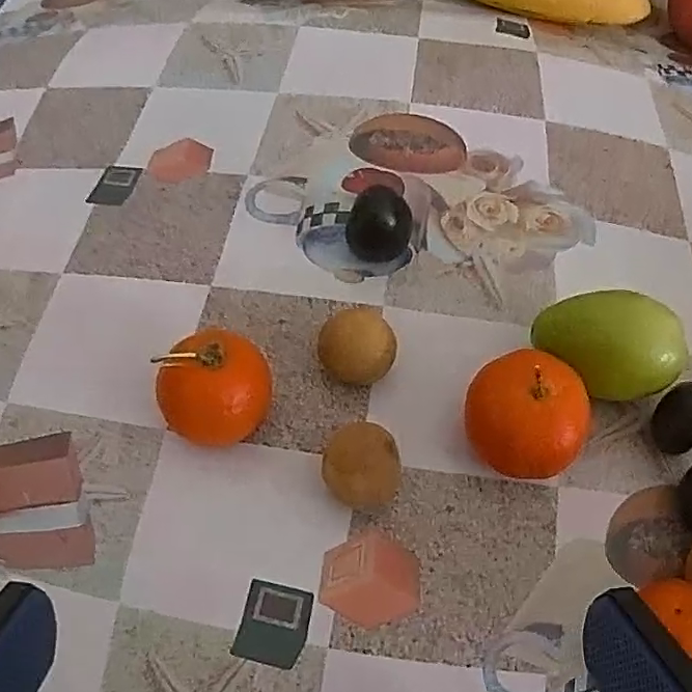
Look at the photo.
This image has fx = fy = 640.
> Which is smaller in real life, the green mango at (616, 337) or the small brown fruit at (363, 459)?
small brown fruit
> On screen, must the green mango move down or up to reach the small brown fruit at (363, 459)?
down
> For grasp planning: is the width of the tangerine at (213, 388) less than 0.8 inches? Write 1 for yes and 0 for no.
0
> In the wrist camera's frame, what's the left/right, up/down and forward/back translation from the tangerine at (213, 388) to the green mango at (616, 337)? Give it in inches. Count right and up and forward as positive.
[4.9, 0.6, -0.2]
> Moving the tangerine horizontally to reach the small brown fruit at (363, 459): right or left?
right
